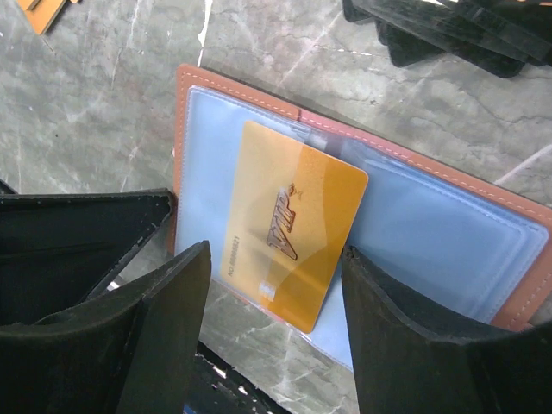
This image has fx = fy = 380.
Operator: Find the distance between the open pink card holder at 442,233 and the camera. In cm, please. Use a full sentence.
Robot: The open pink card holder at 442,233 sits 12.7 centimeters from the camera.
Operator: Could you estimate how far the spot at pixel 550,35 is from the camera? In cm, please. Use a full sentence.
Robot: The range from the camera to the spot at pixel 550,35 is 9.1 centimeters.
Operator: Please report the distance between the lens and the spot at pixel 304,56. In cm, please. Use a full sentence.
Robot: From the lens, the spot at pixel 304,56 is about 13.7 centimeters away.
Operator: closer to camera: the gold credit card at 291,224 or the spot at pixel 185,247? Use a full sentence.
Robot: Comparing the gold credit card at 291,224 and the spot at pixel 185,247, the smaller distance from the camera belongs to the gold credit card at 291,224.
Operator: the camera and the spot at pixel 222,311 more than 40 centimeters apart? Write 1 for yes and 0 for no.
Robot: 0
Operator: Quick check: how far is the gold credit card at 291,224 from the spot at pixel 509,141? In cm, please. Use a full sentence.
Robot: The segment joining the gold credit card at 291,224 and the spot at pixel 509,141 has a length of 8.2 centimeters.
